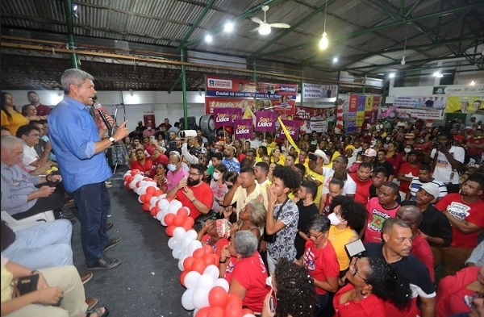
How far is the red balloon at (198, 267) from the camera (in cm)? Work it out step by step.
Endpoints: (202, 258), (196, 271)
Actual span ≈ 15.1 cm
Span in pixels = √((202 - 196)² + (271 - 258)²) = 14 px
Focal length ≈ 240 px
Depth = focal length × actual span / span in pixels = 240 × 15.1 / 14 = 258.9 cm
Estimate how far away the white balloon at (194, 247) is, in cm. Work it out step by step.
Endpoints: (187, 252), (200, 241)
Actual span ≈ 19.8 cm
Span in pixels = √((200 - 187)² + (252 - 241)²) = 17 px
Depth = focal length × actual span / span in pixels = 240 × 19.8 / 17 = 279.5 cm
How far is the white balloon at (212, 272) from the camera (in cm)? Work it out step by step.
Endpoints: (205, 268), (218, 277)
Actual span ≈ 17.2 cm
Span in pixels = √((218 - 205)² + (277 - 268)²) = 16 px
Depth = focal length × actual span / span in pixels = 240 × 17.2 / 16 = 258.0 cm
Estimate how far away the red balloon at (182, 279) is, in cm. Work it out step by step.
Endpoints: (185, 270), (181, 285)
Actual span ≈ 17.1 cm
Span in pixels = √((185 - 181)² + (285 - 270)²) = 16 px
Depth = focal length × actual span / span in pixels = 240 × 17.1 / 16 = 256.5 cm
